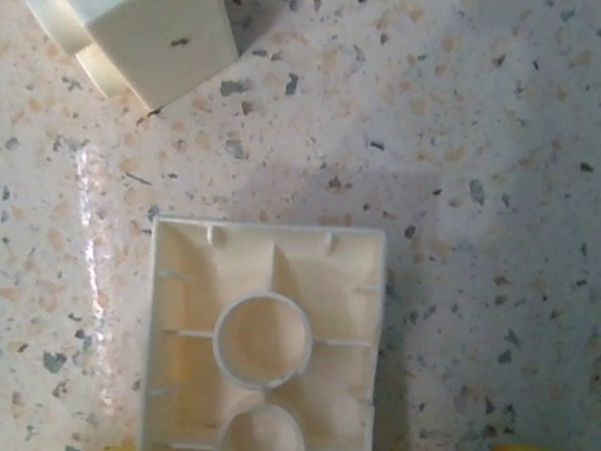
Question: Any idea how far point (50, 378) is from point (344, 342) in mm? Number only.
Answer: 53

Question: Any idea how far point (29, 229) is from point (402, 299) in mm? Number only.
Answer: 67

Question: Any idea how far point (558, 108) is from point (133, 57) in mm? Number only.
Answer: 73

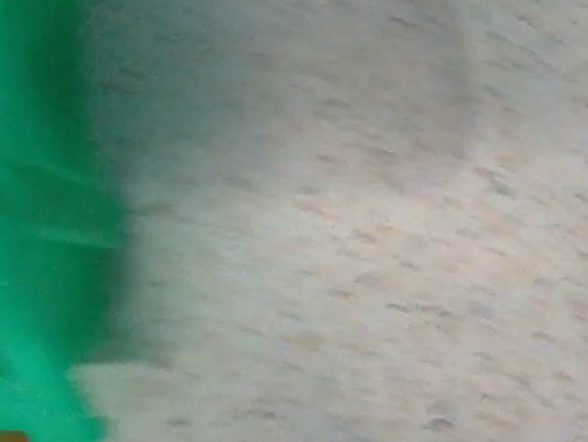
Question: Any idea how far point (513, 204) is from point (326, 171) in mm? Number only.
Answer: 56

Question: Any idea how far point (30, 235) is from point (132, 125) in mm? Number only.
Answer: 74

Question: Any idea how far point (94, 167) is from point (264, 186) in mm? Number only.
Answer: 50

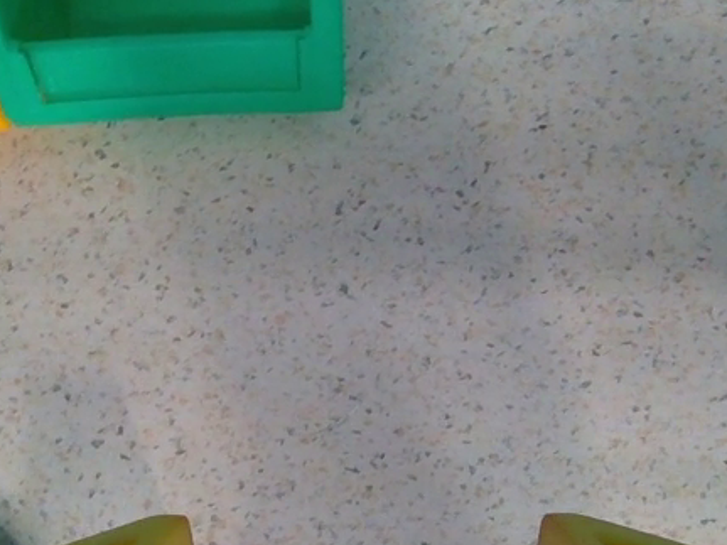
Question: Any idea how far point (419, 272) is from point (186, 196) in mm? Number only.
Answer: 96

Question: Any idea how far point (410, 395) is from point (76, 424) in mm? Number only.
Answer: 128

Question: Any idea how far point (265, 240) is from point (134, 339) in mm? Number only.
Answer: 64

